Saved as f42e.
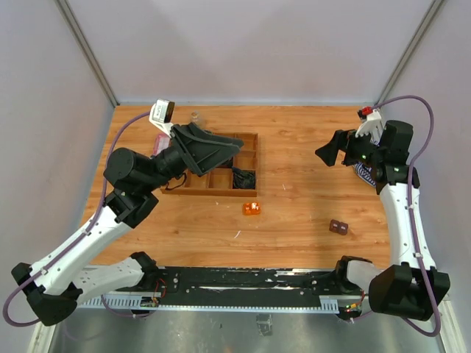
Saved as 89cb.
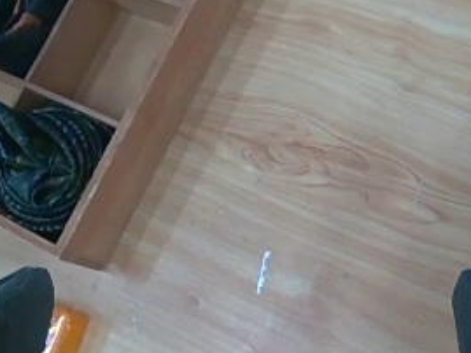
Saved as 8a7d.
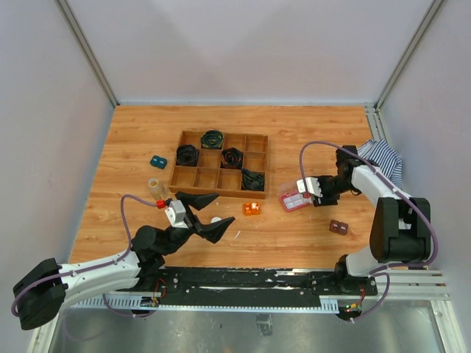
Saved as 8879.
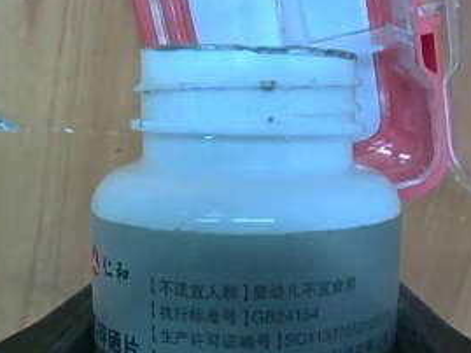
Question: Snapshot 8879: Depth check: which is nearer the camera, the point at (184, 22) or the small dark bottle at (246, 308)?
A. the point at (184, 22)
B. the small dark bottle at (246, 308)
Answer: B

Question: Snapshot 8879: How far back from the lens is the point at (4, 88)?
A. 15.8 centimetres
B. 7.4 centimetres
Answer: A

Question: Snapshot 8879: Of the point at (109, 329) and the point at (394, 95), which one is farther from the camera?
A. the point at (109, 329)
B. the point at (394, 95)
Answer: B

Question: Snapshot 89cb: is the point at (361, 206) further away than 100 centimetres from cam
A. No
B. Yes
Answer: A

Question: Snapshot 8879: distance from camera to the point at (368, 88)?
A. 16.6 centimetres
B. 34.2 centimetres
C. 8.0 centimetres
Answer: A

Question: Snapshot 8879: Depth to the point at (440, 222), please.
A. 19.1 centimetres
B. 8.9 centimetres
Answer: A

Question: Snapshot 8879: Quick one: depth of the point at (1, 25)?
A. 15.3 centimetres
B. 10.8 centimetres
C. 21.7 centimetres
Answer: A

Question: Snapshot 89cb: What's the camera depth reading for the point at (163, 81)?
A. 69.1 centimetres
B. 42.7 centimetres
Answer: B

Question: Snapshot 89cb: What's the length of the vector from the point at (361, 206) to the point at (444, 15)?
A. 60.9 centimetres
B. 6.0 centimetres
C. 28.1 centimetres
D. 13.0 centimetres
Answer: D

